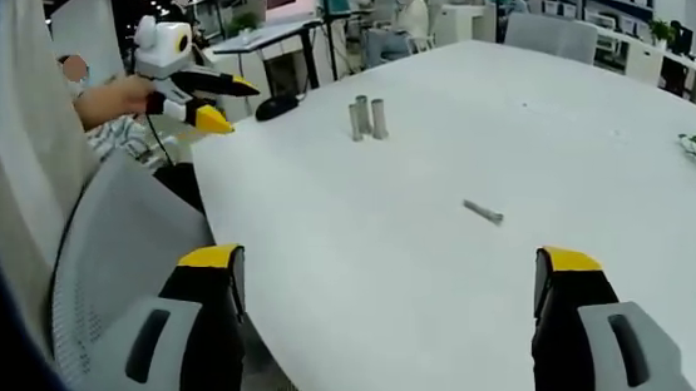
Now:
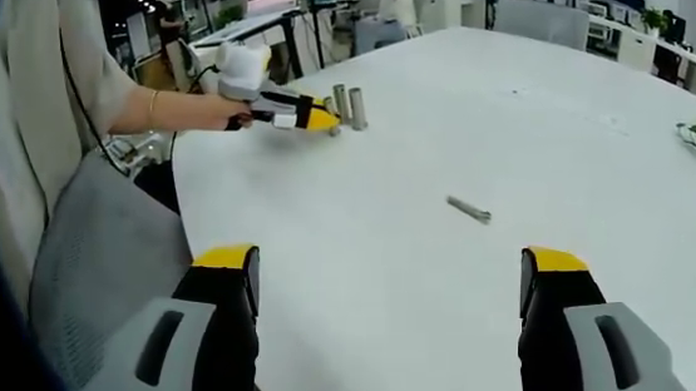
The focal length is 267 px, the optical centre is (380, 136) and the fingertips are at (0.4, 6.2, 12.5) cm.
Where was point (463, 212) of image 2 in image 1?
[479, 214]
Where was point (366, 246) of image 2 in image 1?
[389, 244]
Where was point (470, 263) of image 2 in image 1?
[485, 261]
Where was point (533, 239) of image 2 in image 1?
[546, 241]
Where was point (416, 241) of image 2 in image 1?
[435, 240]
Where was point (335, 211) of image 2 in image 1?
[358, 212]
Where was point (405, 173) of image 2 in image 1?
[423, 179]
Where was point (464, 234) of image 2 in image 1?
[478, 236]
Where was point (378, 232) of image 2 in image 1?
[399, 232]
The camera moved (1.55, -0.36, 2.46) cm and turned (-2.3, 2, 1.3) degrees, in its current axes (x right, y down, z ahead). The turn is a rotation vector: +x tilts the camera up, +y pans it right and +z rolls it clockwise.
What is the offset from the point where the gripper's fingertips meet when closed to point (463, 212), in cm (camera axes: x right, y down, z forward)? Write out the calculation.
Same point in image 1: (479, 214)
Lens distortion: too large to triangulate
Estimated depth ≈ 25.7 cm
Right of the camera ≈ 8.6 cm
Down from the camera ≈ 7.9 cm
Offset = (right, down, depth) - fingertips = (8.6, 7.9, 25.7) - (0.4, 6.2, 12.5) = (8.2, 1.7, 13.2) cm
Between the fingers? no
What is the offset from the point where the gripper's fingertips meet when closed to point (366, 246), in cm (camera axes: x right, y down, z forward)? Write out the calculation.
Same point in image 1: (389, 244)
Lens distortion: too large to triangulate
Estimated depth ≈ 23.6 cm
Right of the camera ≈ -1.3 cm
Down from the camera ≈ 10.4 cm
Offset = (right, down, depth) - fingertips = (-1.3, 10.4, 23.6) - (0.4, 6.2, 12.5) = (-1.7, 4.2, 11.1) cm
Between the fingers? no
